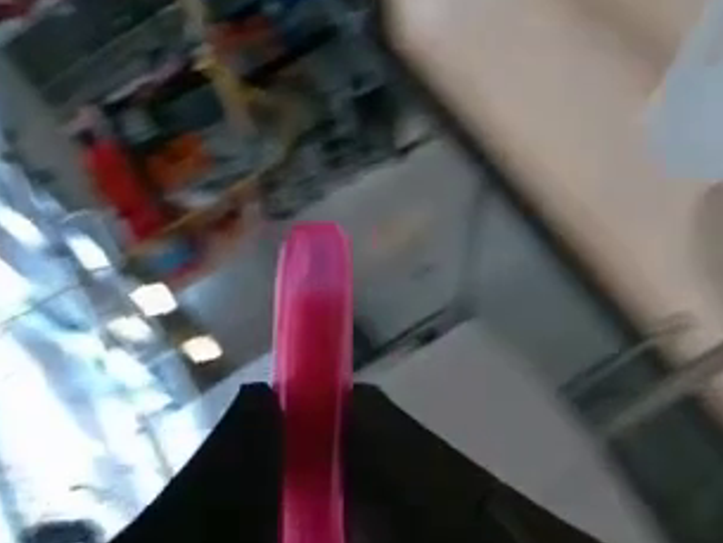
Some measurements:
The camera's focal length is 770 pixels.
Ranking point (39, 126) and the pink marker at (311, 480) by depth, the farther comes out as point (39, 126).
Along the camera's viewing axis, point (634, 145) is 0.51 m out.
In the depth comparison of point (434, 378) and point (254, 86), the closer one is point (434, 378).
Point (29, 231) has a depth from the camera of 4.37 m.
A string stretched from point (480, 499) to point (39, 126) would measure 4.85 m.
